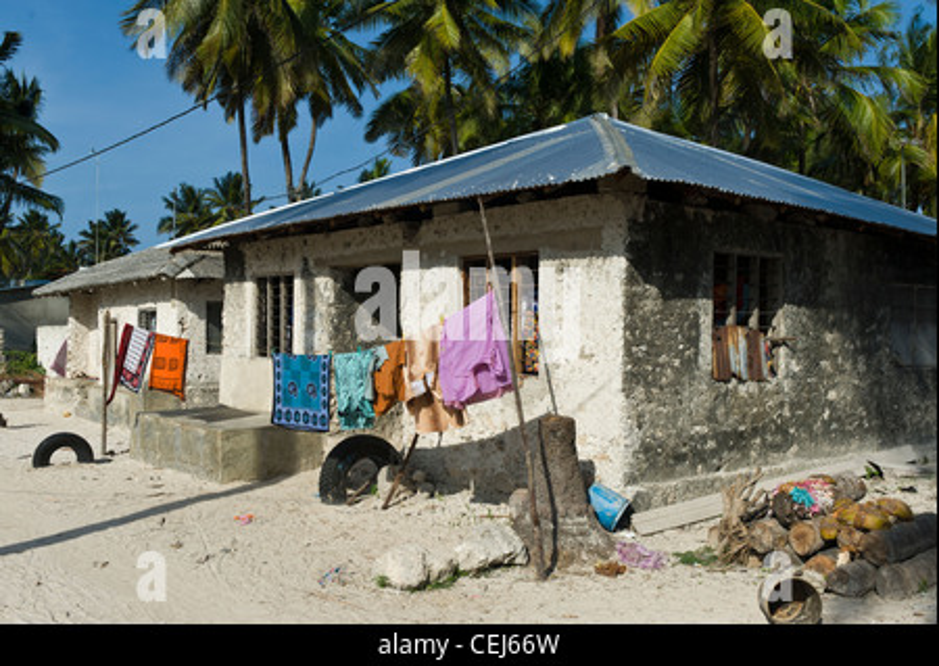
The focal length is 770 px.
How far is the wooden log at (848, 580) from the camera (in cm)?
509.8
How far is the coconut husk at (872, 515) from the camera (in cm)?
543.8
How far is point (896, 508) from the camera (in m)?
5.64
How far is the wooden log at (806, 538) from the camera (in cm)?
564.1
